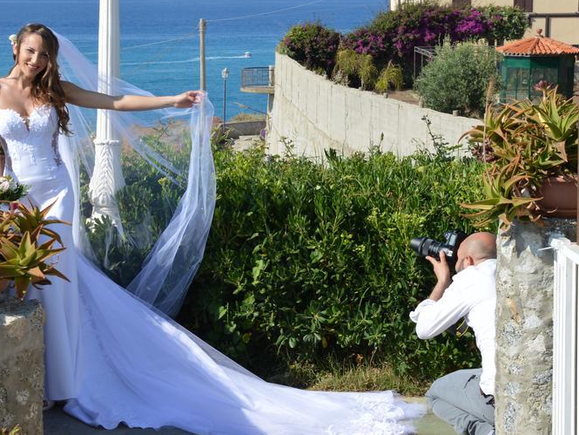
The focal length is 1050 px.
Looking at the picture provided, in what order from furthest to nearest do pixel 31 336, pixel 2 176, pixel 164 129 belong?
pixel 164 129, pixel 2 176, pixel 31 336

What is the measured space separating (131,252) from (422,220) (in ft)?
5.94

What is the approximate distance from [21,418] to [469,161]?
4.10m

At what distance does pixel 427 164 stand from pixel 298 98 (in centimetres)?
2043

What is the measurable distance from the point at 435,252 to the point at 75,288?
6.64 feet

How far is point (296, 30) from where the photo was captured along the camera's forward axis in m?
28.8

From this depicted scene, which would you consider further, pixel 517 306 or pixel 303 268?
pixel 303 268

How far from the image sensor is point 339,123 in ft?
73.9

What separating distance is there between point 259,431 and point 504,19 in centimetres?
2479

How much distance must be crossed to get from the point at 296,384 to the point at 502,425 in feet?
6.38

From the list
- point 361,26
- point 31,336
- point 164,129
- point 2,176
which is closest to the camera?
point 31,336

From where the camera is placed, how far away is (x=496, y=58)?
2197 centimetres

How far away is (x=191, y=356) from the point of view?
606cm

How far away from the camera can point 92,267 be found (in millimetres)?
6251

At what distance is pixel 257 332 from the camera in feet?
21.4

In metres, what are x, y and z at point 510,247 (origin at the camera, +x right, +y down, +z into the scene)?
(0.97, 0.13, 4.58)

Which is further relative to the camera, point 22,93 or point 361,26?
point 361,26

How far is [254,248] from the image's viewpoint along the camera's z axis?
6.34 m

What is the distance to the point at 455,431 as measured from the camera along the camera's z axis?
561 centimetres

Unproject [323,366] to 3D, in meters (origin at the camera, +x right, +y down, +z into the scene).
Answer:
(0.21, 0.92, 6.49)

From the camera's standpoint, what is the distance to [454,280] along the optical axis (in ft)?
17.4

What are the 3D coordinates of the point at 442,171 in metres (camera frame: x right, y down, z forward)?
(1.01, -0.30, 6.90)
